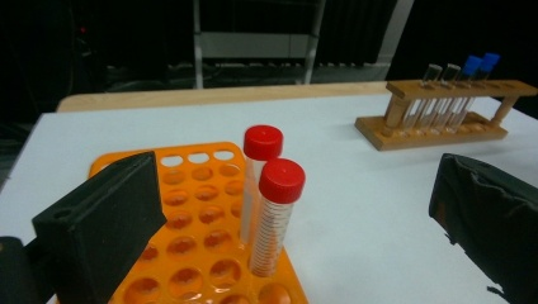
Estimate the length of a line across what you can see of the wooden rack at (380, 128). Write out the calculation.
Actual size ~ 24.0 cm
Opposite edges: (356, 118), (512, 107)
Size in the image = sqrt((512 - 356)**2 + (118 - 107)**2) = 156 px
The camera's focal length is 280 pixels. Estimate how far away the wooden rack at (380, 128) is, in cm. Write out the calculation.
Depth = focal length * actual size / size in the image = 280 * 24.0 / 156 = 43.1 cm
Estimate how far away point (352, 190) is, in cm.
30.2
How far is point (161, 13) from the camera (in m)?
1.436
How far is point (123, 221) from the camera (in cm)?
7.0
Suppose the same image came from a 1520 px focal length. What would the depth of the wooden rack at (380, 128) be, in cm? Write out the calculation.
Depth = focal length * actual size / size in the image = 1520 * 24.0 / 156 = 233.8 cm
